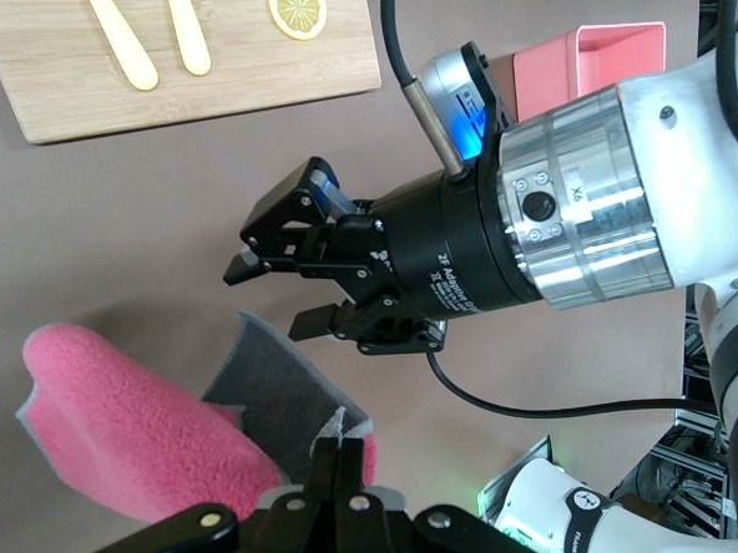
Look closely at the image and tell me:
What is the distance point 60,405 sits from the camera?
0.257 metres

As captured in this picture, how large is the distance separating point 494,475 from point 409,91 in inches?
27.73

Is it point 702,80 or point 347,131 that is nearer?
point 702,80

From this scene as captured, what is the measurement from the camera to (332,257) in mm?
275

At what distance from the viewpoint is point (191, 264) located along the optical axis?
1.453 ft

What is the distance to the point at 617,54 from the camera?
2.580ft

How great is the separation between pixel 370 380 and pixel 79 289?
334 mm

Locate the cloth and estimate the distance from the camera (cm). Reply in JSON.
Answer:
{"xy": [127, 429], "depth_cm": 23.0}

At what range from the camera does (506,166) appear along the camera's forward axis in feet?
0.759

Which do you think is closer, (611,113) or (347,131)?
(611,113)

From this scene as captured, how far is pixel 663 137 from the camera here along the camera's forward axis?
7.58 inches

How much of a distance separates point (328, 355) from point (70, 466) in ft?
0.966

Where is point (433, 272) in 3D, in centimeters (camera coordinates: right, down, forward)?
(3.4, -0.2, 25.6)

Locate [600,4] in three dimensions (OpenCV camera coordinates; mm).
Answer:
(378, -445, 790)

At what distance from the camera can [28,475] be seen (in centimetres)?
38.4

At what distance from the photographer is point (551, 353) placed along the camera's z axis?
0.836 meters

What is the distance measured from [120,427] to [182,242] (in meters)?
0.233

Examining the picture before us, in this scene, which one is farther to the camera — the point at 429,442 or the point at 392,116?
the point at 429,442
